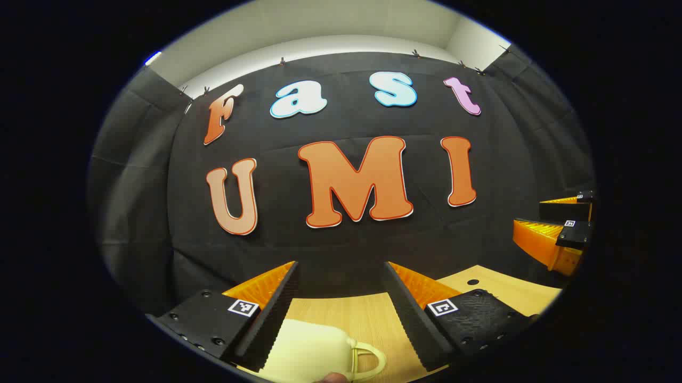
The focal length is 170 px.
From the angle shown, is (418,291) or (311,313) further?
(311,313)

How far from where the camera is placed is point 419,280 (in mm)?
100

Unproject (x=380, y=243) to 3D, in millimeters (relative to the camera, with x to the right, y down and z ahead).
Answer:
(145, 202, 586)

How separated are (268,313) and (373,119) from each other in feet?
2.153

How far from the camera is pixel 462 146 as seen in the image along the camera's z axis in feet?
1.758

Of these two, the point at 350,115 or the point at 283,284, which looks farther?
the point at 350,115

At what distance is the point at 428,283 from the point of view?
0.093 meters

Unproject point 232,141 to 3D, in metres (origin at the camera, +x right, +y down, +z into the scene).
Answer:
(-0.460, -0.258, 0.586)

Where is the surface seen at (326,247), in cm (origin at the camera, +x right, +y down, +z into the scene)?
(-5.3, 21.6, 59.7)

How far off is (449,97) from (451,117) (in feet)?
0.468

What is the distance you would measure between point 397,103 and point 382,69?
26.7 cm

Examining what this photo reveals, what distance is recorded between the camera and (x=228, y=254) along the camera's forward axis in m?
0.614

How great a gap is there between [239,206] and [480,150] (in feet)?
3.487

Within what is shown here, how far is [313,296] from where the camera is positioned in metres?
0.624

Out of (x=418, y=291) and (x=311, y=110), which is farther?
(x=311, y=110)

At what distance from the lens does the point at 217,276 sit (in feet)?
2.011

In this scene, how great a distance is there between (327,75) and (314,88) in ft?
0.363

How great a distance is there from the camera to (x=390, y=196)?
0.561m

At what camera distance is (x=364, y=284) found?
23.90 inches

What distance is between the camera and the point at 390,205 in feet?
1.845

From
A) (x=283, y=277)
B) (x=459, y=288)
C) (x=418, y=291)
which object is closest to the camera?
(x=418, y=291)

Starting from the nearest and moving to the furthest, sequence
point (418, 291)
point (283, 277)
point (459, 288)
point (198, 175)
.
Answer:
point (418, 291), point (283, 277), point (459, 288), point (198, 175)

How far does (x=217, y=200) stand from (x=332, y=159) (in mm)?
531
